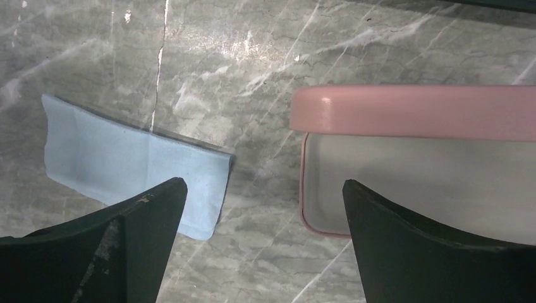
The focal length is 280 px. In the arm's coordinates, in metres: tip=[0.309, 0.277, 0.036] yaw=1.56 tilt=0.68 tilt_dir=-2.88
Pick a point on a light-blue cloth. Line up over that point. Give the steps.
Light-blue cloth: pixel (110, 160)
Going straight down, the gripper lands at: (273, 170)
Error right in the picture ≈ -0.117 m
Error up in the picture ≈ 0.001 m
Picture right, in the arm's axes = (cos(yaw), sin(yaw)) = (cos(1.56), sin(1.56)) = (0.011, 1.000)
Picture up, in the arm's axes = (-sin(yaw), cos(yaw)) = (-1.000, 0.011)
Move = error right * picture right + error up * picture up = -0.117 * (0.011, 1.000) + 0.001 * (-1.000, 0.011) = (-0.002, -0.117) m
Goal = tip + move = (0.309, 0.277) + (-0.002, -0.117) = (0.307, 0.160) m
Distance to move = sqrt((-0.002)^2 + (-0.117)^2) = 0.117 m
Lined up before moving (within 0.02 m)? 0.117 >= 0.02, so no
